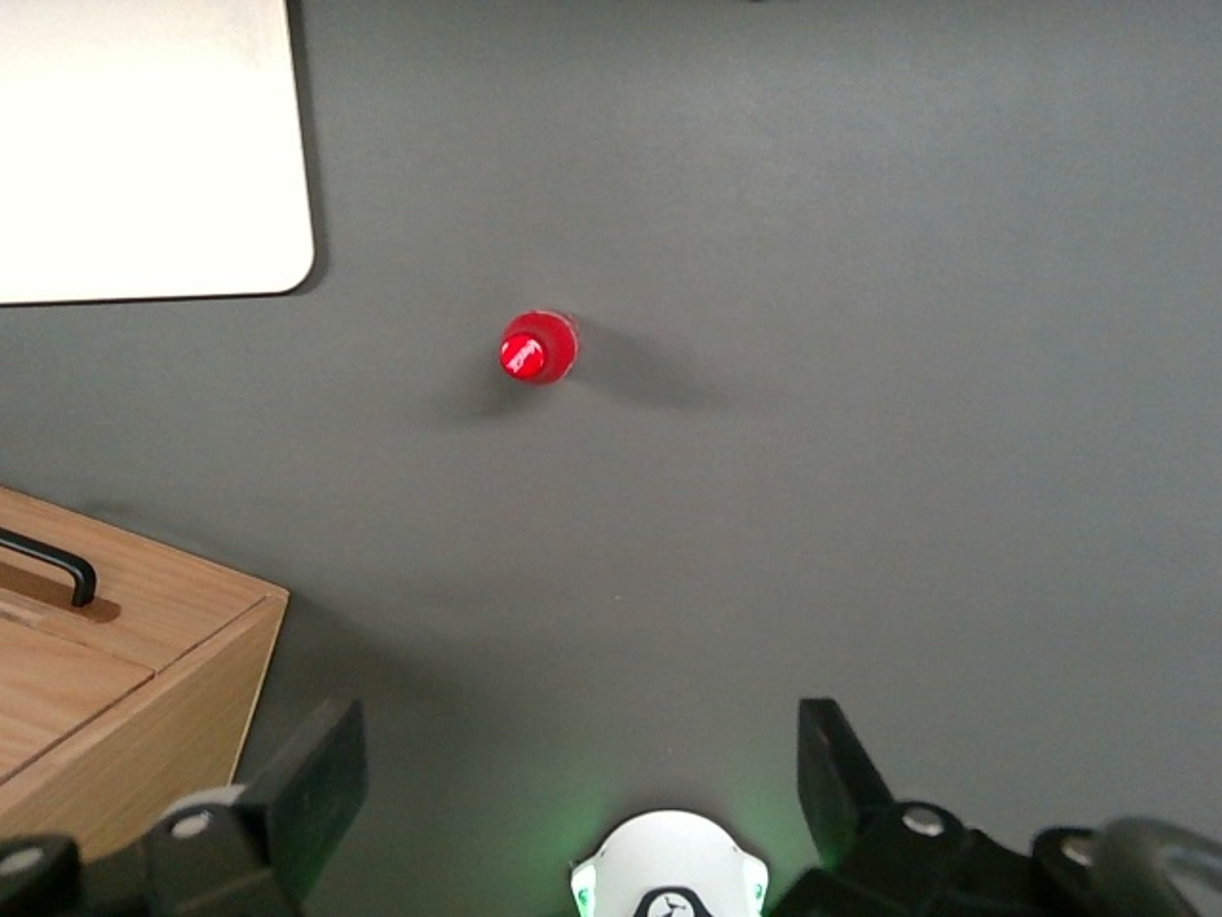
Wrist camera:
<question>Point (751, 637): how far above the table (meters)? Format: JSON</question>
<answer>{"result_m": 0.000}</answer>
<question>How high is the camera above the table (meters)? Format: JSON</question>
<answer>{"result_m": 0.611}</answer>
